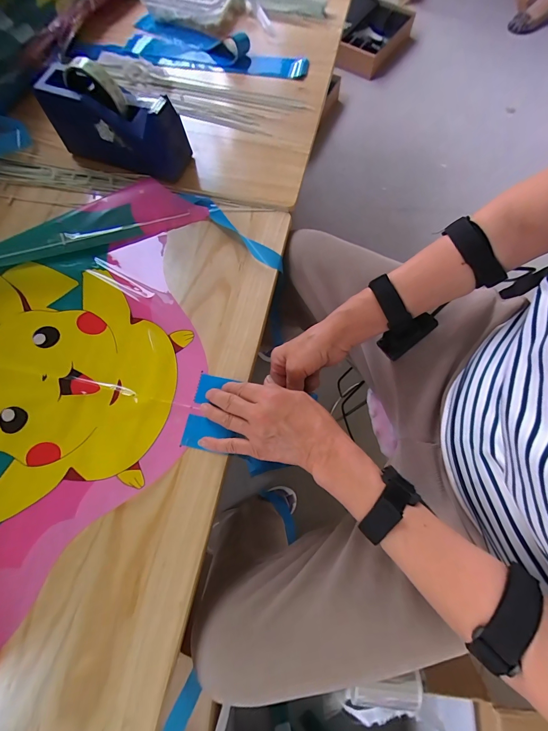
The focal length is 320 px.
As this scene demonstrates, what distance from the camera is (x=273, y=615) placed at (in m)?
0.34

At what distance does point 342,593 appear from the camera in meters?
0.34

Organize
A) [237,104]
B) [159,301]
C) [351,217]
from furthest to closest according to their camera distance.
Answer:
[351,217]
[237,104]
[159,301]

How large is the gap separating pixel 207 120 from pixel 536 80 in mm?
1483

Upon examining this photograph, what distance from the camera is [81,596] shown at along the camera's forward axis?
0.34 m

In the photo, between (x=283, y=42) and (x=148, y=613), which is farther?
(x=283, y=42)

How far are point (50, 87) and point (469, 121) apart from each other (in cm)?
141.3

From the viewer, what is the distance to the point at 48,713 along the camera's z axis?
317mm

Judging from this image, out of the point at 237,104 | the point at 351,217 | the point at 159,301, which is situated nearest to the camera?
the point at 159,301

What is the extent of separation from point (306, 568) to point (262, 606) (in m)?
0.06

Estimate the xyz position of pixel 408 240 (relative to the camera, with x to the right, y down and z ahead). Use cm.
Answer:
(50.3, -46.8, 118.3)

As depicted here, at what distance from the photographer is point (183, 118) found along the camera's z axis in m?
0.55

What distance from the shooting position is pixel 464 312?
40.0 cm

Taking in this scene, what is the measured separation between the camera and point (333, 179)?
1.17 metres

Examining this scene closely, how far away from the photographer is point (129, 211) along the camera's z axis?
476 millimetres

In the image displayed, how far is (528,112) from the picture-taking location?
3.937 ft

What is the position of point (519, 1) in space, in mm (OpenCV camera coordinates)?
(982, -1455, 1260)

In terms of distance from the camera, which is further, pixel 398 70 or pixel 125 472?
pixel 398 70

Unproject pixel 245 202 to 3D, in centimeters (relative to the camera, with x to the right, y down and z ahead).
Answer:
(-4.7, -26.2, 50.7)

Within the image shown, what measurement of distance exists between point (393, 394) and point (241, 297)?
0.25 metres

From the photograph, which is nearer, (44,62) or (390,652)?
(390,652)

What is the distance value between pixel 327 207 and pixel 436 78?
767mm

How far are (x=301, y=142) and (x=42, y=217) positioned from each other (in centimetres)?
44.8
